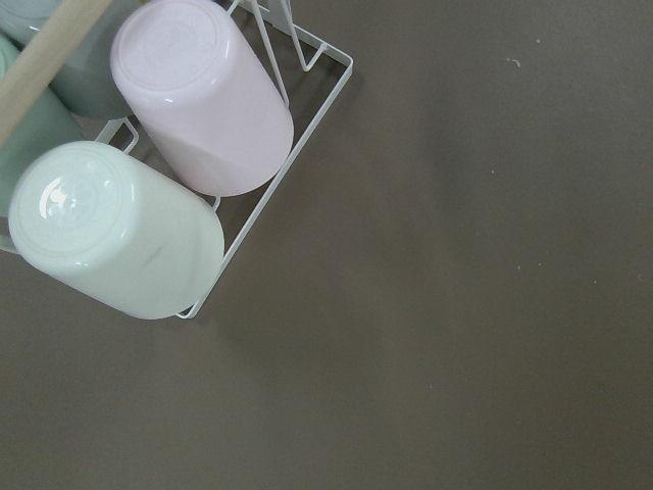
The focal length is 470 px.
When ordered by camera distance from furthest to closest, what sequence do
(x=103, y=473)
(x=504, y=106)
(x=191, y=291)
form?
(x=504, y=106) > (x=103, y=473) > (x=191, y=291)

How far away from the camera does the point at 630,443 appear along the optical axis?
1.066 feet

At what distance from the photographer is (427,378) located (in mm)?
330

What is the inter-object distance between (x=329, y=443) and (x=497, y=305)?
5.98 inches

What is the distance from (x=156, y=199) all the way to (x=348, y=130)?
194 mm

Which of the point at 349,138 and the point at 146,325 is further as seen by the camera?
the point at 349,138

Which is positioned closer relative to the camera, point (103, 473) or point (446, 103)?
point (103, 473)

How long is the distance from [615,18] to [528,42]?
75 millimetres

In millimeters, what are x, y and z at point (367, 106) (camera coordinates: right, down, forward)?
(31, -107, 359)

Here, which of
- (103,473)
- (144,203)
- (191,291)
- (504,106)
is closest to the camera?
(144,203)

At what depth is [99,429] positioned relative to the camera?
0.32m

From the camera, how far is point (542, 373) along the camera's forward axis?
33.1 cm

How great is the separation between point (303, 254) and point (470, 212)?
12.6 centimetres

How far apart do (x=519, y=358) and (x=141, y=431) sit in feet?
0.87

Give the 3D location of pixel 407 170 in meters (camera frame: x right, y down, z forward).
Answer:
(0.060, -0.057, 0.352)

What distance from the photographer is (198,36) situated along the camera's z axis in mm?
198

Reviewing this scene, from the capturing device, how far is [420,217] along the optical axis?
0.35 metres

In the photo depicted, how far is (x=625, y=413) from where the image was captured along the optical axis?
32.8 centimetres

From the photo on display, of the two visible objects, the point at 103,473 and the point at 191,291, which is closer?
the point at 191,291

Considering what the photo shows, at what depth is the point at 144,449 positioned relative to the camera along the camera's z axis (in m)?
0.32

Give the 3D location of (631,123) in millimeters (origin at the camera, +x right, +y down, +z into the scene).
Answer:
(231, -95, 359)

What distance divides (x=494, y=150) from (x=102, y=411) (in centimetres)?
33.6

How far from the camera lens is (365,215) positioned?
1.138 ft
